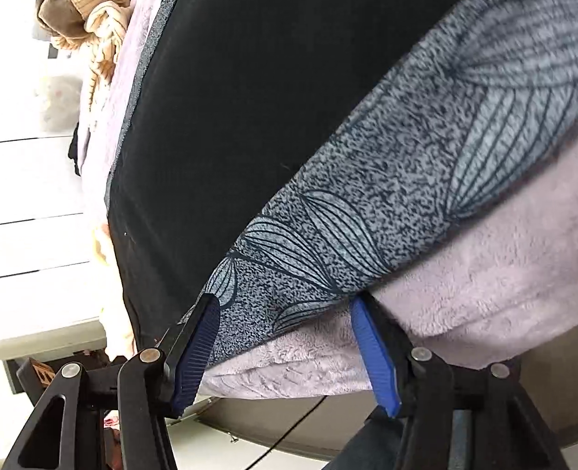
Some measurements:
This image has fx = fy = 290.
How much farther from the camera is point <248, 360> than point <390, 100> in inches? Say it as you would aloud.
Four inches
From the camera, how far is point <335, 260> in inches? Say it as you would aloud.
Four inches
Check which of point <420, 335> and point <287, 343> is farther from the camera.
Point <287, 343>
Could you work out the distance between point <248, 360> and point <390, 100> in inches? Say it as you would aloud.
Six inches
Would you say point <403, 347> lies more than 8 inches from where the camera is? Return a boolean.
False
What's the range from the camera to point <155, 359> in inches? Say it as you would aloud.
Three inches
